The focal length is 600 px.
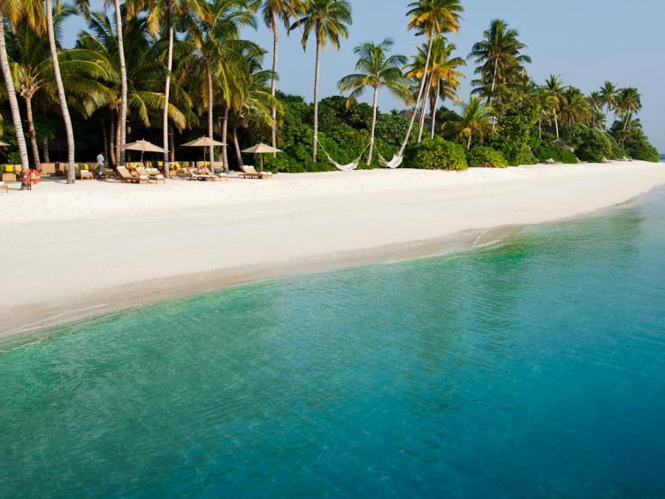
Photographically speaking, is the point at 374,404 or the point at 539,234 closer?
the point at 374,404

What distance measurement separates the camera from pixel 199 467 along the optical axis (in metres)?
5.71

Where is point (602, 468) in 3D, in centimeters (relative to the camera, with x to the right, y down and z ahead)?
(246, 200, 521)

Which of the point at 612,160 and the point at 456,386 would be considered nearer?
the point at 456,386

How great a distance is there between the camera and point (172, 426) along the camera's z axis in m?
6.52

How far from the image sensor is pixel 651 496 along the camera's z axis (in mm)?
4698

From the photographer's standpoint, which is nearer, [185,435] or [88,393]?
[185,435]

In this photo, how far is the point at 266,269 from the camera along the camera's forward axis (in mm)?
13082

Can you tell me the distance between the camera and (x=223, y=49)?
31.3 meters

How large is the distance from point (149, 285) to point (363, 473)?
23.8ft

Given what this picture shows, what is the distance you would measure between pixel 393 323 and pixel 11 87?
20.9 meters

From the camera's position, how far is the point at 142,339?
922cm

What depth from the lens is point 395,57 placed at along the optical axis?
38124 mm

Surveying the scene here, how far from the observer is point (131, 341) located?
915 cm

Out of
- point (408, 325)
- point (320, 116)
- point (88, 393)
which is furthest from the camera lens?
point (320, 116)

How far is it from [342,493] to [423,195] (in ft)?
75.1

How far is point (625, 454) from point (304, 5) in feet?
111

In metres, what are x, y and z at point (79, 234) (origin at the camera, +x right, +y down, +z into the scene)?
(-5.92, -0.36, 15.34)

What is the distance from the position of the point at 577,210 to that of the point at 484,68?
3747 centimetres

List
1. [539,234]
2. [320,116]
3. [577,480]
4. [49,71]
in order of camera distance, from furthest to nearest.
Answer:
[320,116]
[49,71]
[539,234]
[577,480]

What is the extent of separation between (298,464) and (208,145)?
29.0 metres

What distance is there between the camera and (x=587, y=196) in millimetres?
30421

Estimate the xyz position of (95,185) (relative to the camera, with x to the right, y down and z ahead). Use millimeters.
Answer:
(-9512, -2647, 26171)
